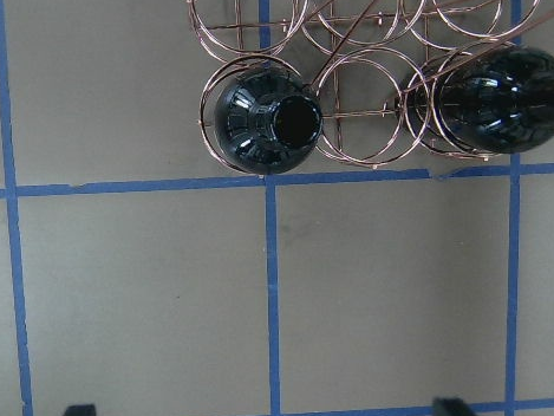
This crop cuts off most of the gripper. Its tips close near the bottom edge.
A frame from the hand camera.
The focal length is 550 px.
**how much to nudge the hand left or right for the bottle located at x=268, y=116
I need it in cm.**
Should be 1.1 centimeters to the right.

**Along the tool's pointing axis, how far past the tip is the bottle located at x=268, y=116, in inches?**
4.6 inches more.

